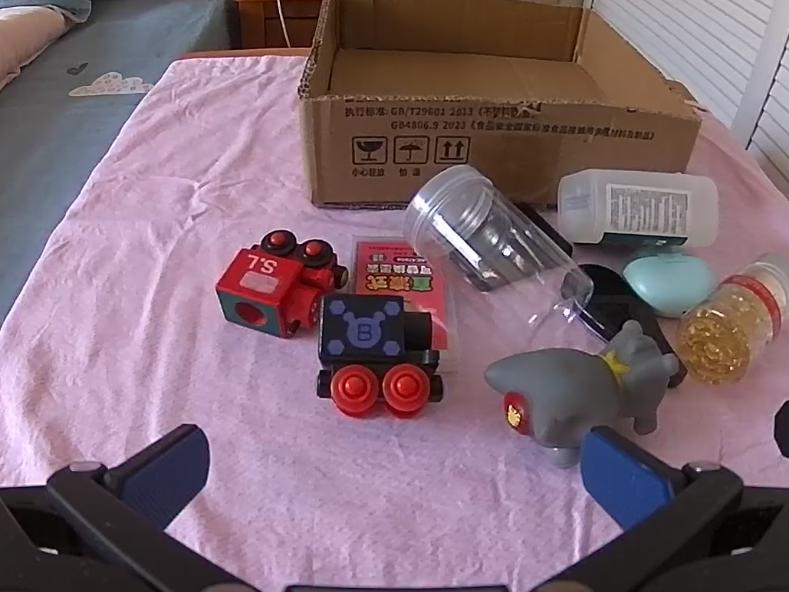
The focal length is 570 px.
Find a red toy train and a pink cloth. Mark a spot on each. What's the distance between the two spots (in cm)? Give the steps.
Red toy train: at (272, 287), depth ~ 26.8 cm
Pink cloth: at (115, 346), depth ~ 27.1 cm
Offset in the image plane ~ 9.2 cm
Depth offset = 27.1 - 26.8 = 0.3 cm
Total distance = sqrt(offset in the image plane**2 + depth offset**2) = sqrt(9.2**2 + 0.3**2) = 9.2 cm
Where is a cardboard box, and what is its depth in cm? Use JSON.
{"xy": [579, 86], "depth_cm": 48.6}
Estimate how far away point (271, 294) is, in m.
0.266
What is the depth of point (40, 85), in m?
0.678
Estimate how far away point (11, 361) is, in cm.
25.6
